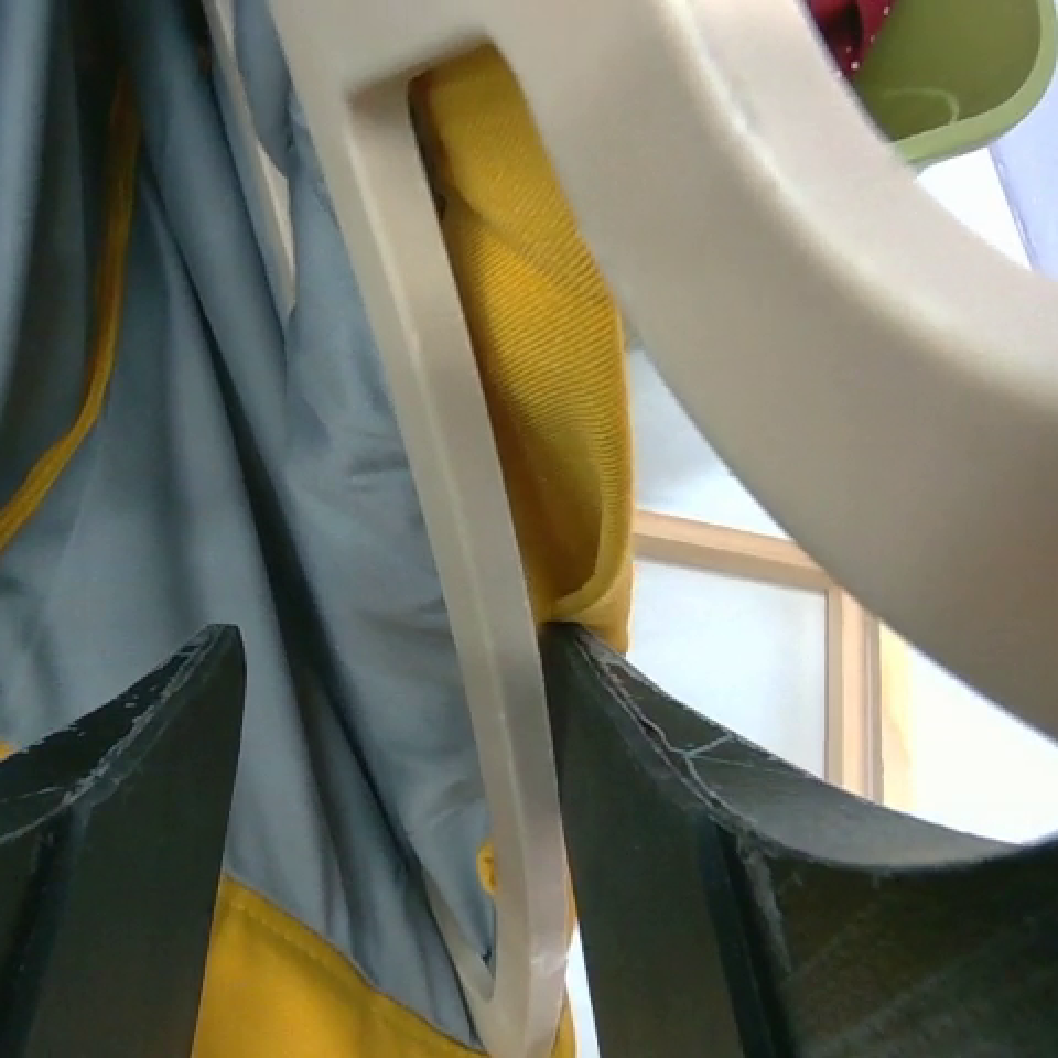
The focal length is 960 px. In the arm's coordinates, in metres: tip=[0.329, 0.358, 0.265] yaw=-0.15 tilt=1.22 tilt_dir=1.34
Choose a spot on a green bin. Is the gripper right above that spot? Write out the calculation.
Green bin: pixel (959, 56)
Going straight down, the gripper lands at: (390, 639)
Error right in the picture ≈ 0.261 m
Error up in the picture ≈ 0.278 m
Picture right, in the arm's axes = (cos(yaw), sin(yaw)) = (cos(-0.15), sin(-0.15)) = (0.989, -0.149)
Picture up, in the arm's axes = (-sin(yaw), cos(yaw)) = (0.149, 0.989)
Move = error right × picture right + error up × picture up = 0.261 × (0.989, -0.149) + 0.278 × (0.149, 0.989) = (0.300, 0.236) m
New position = tip + move = (0.329, 0.358) + (0.300, 0.236) = (0.629, 0.594) m
Length of the move = √(0.300² + 0.236²) = 0.382 m
Lined up (within 0.02 m)? 0.382 ≥ 0.02, so no
